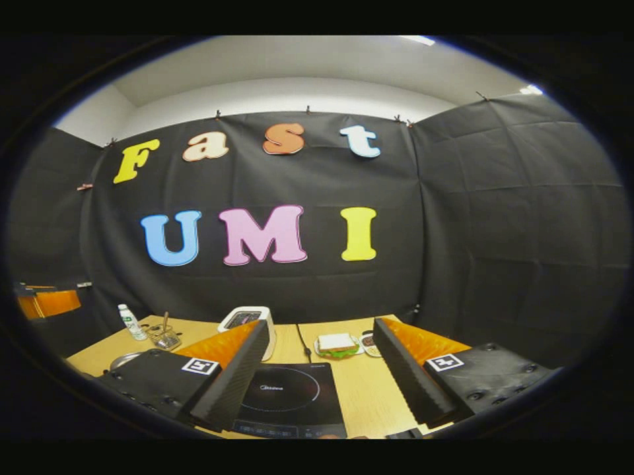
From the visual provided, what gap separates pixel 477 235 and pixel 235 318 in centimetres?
101.4

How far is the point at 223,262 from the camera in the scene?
803 mm

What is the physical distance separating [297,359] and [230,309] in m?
0.466

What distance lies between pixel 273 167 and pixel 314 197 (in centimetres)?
24.4

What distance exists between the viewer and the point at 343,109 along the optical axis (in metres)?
0.878

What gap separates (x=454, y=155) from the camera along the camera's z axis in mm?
701

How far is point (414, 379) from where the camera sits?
5.7 cm

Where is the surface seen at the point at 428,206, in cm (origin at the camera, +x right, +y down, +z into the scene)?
(56.4, -19.0, 89.0)

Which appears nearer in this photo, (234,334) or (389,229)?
(234,334)

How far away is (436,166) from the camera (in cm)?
81.8

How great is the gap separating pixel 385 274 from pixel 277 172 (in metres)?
0.724

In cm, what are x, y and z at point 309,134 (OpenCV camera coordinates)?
(-3.7, -58.0, 85.0)

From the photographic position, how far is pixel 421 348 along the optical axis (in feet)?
0.265

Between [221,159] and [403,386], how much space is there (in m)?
1.027

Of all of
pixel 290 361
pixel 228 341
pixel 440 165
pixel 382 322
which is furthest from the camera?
pixel 440 165

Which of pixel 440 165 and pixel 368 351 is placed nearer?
pixel 368 351

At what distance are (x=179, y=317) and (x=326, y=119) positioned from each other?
4.592 feet

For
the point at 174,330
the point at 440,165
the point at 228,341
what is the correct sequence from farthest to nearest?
the point at 440,165
the point at 174,330
the point at 228,341

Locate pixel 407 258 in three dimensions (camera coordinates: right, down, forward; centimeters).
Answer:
(44.8, 11.3, 91.1)

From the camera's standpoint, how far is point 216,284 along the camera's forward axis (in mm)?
796

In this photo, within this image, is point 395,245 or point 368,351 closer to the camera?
point 368,351

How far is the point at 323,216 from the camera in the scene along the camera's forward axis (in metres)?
0.855

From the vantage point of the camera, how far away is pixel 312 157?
852 millimetres
